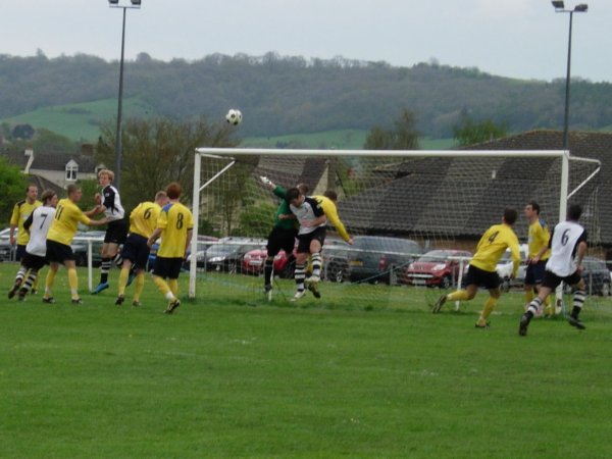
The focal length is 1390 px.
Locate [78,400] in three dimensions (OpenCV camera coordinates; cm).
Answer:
(-183, 137, 1117)

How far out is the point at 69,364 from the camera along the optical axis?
13.4m

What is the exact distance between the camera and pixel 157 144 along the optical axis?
240 ft

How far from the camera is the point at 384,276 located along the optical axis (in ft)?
84.5

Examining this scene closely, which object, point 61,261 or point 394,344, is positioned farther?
point 61,261

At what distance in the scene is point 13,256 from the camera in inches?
1972

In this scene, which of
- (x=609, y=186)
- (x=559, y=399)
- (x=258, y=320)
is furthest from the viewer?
(x=609, y=186)

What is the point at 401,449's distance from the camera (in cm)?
954

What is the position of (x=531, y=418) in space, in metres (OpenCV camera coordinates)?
(1.77, 1.48, 10.92)

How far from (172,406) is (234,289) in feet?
48.9

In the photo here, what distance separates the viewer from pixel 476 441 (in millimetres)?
9883

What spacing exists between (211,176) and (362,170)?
9.53 ft

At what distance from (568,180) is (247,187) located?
619 cm

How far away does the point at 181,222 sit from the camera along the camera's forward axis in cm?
2056

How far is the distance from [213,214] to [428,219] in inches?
168

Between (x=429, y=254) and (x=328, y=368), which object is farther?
(x=429, y=254)

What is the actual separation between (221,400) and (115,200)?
12816mm

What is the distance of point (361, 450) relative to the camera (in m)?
9.50

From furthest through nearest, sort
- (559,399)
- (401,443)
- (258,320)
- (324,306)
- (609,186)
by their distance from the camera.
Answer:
(609,186)
(324,306)
(258,320)
(559,399)
(401,443)

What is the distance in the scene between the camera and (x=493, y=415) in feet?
36.1

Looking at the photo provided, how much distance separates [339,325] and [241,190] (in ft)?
25.9

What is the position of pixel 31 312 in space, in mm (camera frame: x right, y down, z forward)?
(-3902, 1180, 19781)
